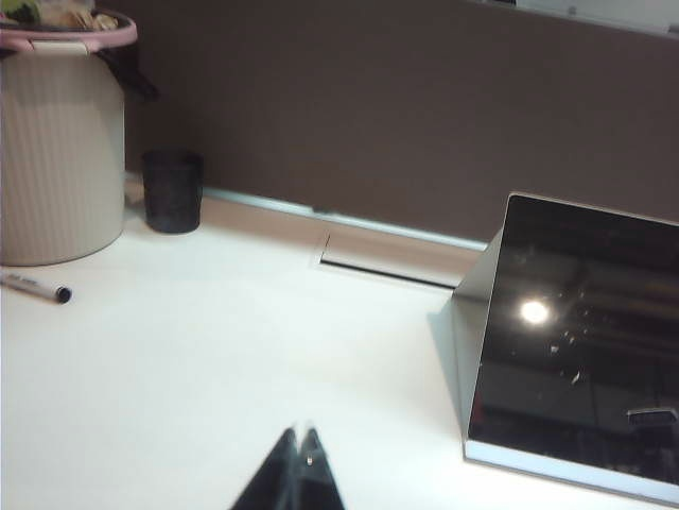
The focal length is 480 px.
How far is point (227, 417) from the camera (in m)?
0.417
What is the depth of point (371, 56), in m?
0.620
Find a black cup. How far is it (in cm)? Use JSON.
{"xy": [173, 170], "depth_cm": 61.9}
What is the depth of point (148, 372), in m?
0.447
